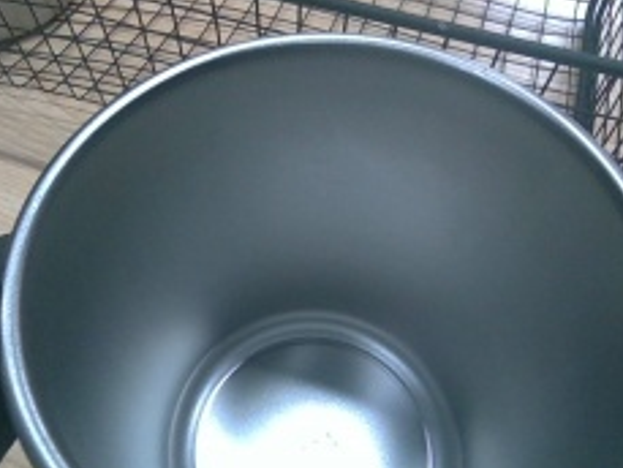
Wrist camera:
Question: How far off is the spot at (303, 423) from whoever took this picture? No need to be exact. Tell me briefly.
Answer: The camera is separated from the spot at (303, 423) by 12 cm.

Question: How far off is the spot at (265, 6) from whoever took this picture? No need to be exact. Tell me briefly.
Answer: The camera is separated from the spot at (265, 6) by 27 cm.

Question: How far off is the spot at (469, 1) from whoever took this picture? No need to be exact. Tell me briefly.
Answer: The camera is separated from the spot at (469, 1) by 28 cm.

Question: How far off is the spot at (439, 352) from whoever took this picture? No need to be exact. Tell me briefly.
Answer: The camera is separated from the spot at (439, 352) by 12 cm.

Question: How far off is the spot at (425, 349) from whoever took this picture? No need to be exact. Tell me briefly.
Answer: The camera is separated from the spot at (425, 349) by 12 cm.

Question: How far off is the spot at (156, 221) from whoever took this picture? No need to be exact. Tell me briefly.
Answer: The camera is separated from the spot at (156, 221) by 9 cm.

